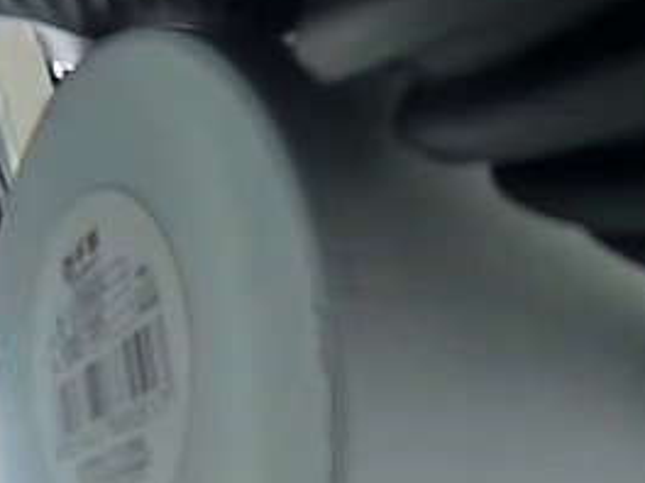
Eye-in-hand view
1. nearer the camera? the point at (211, 423) or the point at (72, 240)
The point at (211, 423)
2. I'm checking: the point at (443, 450) further than 10 cm from the camera? True or false?
False
3. How far is the point at (130, 93) from me, looking through this camera? I need it in centimetres.
7.6 cm
